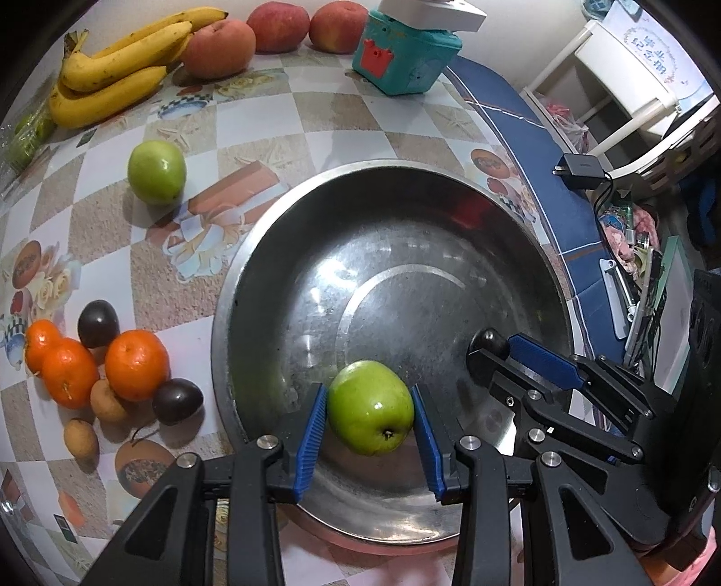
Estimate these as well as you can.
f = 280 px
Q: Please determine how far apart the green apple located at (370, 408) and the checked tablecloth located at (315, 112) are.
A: Approximately 22.3 centimeters.
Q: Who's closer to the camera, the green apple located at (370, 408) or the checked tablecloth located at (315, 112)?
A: The green apple is closer.
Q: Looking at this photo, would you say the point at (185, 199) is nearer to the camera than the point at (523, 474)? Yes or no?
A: no
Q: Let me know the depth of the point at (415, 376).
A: It's about 16.3 centimeters away.
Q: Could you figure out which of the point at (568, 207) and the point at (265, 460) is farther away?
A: The point at (568, 207), it's more distant.
